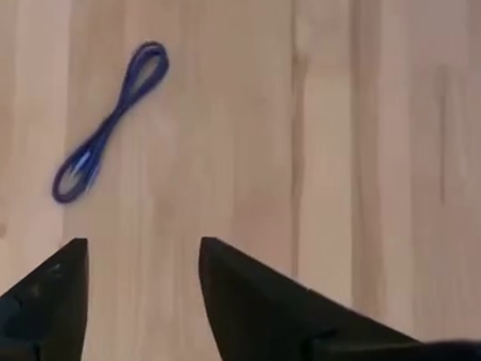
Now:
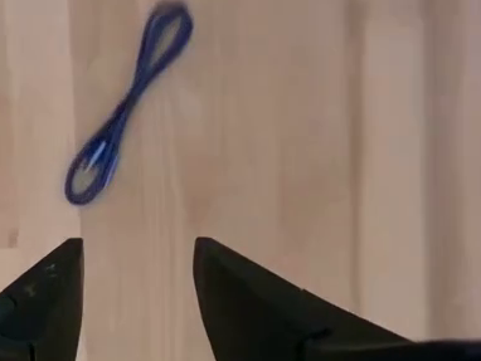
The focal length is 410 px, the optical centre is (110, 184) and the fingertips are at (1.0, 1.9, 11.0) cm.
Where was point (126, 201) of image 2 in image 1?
[104, 202]
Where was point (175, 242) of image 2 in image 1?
[143, 239]
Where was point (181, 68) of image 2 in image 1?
[158, 97]
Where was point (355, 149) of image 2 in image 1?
[296, 172]
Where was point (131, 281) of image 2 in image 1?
[103, 272]
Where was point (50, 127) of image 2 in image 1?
[44, 136]
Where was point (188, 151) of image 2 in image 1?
[159, 163]
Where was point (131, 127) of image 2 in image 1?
[112, 141]
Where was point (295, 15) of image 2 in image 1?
[251, 64]
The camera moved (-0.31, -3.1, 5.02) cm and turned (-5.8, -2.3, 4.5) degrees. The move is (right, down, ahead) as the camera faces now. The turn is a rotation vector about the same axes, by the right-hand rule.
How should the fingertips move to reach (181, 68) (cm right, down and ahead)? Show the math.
Match in image 1: (158, 97)
Lens distortion: small
Corrected for the turn = (158, 97) rotated by (5.8, 2.3, -4.5) degrees = (167, 48)
Shift in y = 48 - 68 = -20 px
Pixels from centre = 48 - 184 = -136 px
Depth = (focal length * move down - pixels from centre * move ahead) / shift = (410 * (-3.1) - (-136) * 5.02) / (-20) = (-1271 - (-682.72)) / (-20) = -588.28 / (-20) = 29.4 cm
Right of the camera = (x - centre x) * depth / focal length = (181 - 110) * 29.4 / 410 = 5.1 cm
Down from the camera = (y - centre y) * depth / focal length = (68 - 184) * 29.4 / 410 = -8.3 cm
From the fingertips = (right, down, depth) - fingertips = (5.1, -8.3, 29.4) - (1.0, 1.9, 11.0) = (4.1, -10.2, 18.4) cm
Between the fingers? no
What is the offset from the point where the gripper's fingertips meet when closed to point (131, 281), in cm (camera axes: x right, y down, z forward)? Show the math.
Match in image 1: (103, 272)
Lens distortion: small
Corrected for the turn = (103, 272) rotated by (5.8, 2.3, -4.5) degrees = (125, 229)
Shift in y = 229 - 281 = -52 px
Pixels from centre = 229 - 184 = 45 px
Depth = (focal length * move down - pixels from centre * move ahead) / shift = (410 * (-3.1) - 45 * 5.02) / (-52) = (-1271 - 225.9) / (-52) = -1496.9 / (-52) = 28.8 cm
Right of the camera = (x - centre x) * depth / focal length = (131 - 110) * 28.8 / 410 = 1.5 cm
Down from the camera = (y - centre y) * depth / focal length = (281 - 184) * 28.8 / 410 = 6.8 cm
From the fingertips = (right, down, depth) - fingertips = (1.5, 6.8, 28.8) - (1.0, 1.9, 11.0) = (0.5, 4.9, 17.8) cm
Between the fingers? no
